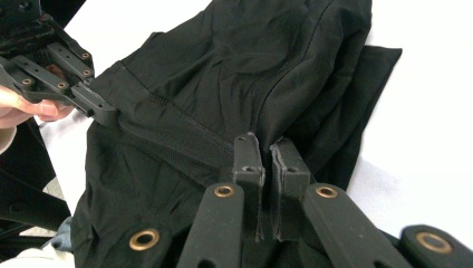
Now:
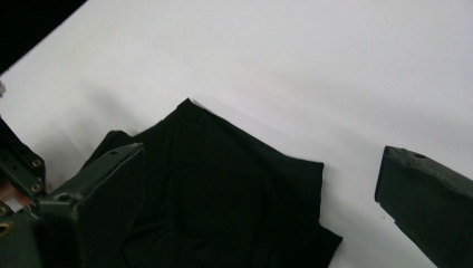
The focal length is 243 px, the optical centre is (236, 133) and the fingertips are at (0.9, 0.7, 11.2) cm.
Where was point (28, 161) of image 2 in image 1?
[78, 53]
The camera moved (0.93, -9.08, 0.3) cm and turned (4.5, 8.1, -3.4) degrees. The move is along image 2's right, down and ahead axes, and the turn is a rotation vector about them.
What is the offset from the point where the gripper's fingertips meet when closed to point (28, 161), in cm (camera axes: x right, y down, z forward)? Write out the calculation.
Same point in image 1: (78, 53)
Lens distortion: small
Without the rotation = (78, 53) rotated by (-4.5, -8.1, 3.4) degrees = (34, 55)
Disparity in y = 55 − 161 = -106 px
Pixels from centre = 55 − 133 = -78 px
Depth = (focal length × move down − pixels from centre × move ahead) ÷ disparity = (243 × (-9.08) − (-78) × 0.3) ÷ (-106) = (-2206.44 − (-23.4)) ÷ (-106) = -2183.04 ÷ (-106) = 20.6 cm
Right of the camera ≈ -17.8 cm
Down from the camera ≈ 2.4 cm
From the fingertips = (right, down, depth) − fingertips = (-17.8, 2.4, 20.6) − (0.9, 0.7, 11.2) = (-18.7, 1.7, 9.4) cm
Between the fingers? no
